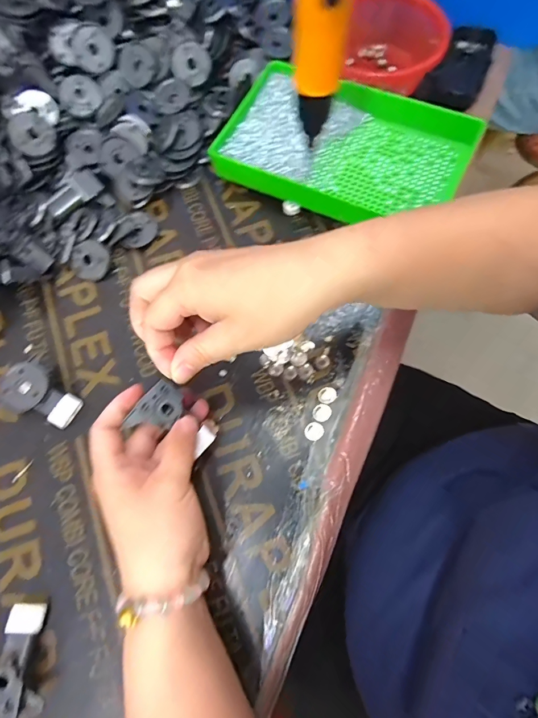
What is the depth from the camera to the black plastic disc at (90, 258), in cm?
40.3
